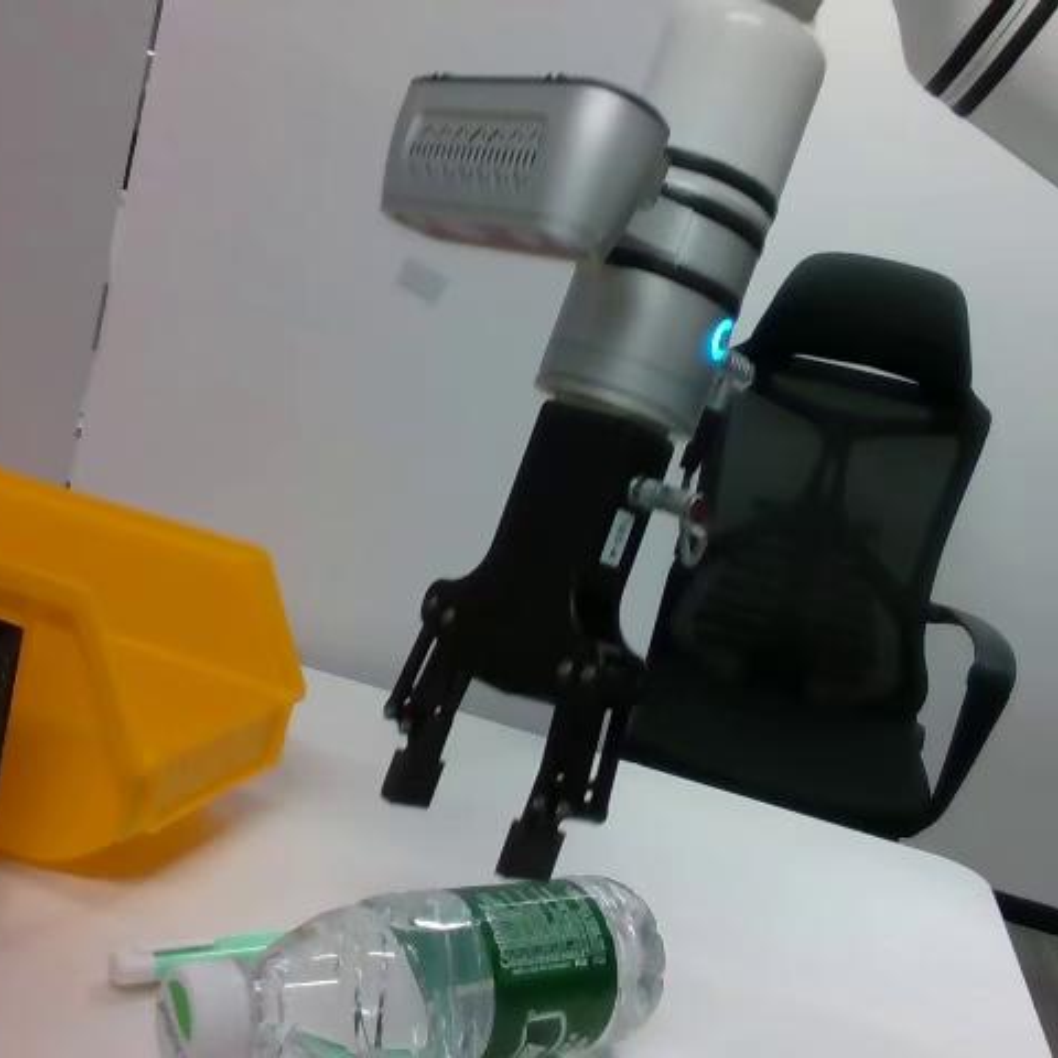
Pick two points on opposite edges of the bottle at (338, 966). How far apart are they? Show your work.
True size ≈ 18.3 cm
Edge pixels: (137, 966), (664, 966)
Apparent size = 664 - 137 = 527 px
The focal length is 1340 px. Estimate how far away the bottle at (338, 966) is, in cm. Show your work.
Distance = focal length * true size / apparent size = 1340 * 18.3 / 527 = 46.5 cm
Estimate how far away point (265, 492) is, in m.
0.885
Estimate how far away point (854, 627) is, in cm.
229.0
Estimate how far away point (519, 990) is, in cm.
43.8
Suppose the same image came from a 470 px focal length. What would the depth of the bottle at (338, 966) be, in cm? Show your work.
Distance = focal length * true size / apparent size = 470 * 18.3 / 527 = 16.3 cm
